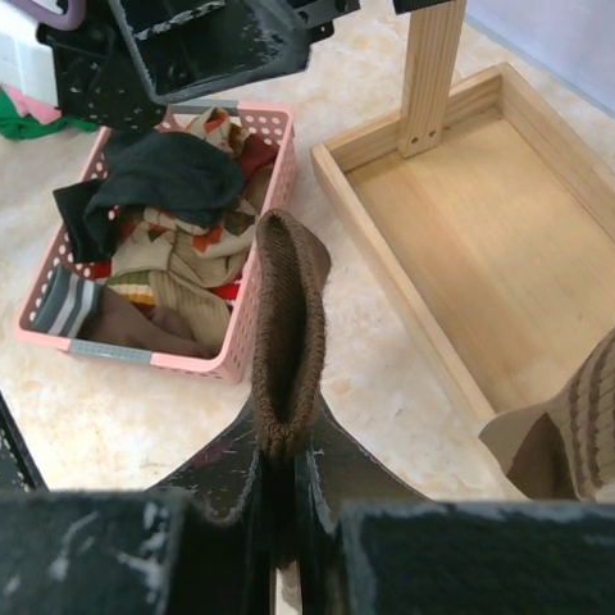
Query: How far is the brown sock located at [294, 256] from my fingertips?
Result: Roughly 4.2 cm
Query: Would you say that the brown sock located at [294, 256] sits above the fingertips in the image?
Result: Yes
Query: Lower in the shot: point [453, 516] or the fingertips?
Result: Point [453, 516]
